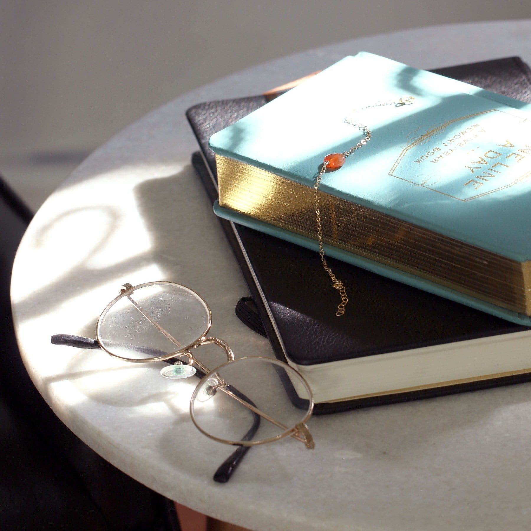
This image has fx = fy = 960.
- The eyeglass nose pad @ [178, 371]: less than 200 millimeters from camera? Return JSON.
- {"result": false}
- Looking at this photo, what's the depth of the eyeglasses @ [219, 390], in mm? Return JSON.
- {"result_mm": 411}
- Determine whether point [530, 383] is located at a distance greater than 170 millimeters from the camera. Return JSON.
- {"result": true}
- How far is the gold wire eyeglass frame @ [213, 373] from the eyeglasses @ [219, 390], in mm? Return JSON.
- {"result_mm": 8}
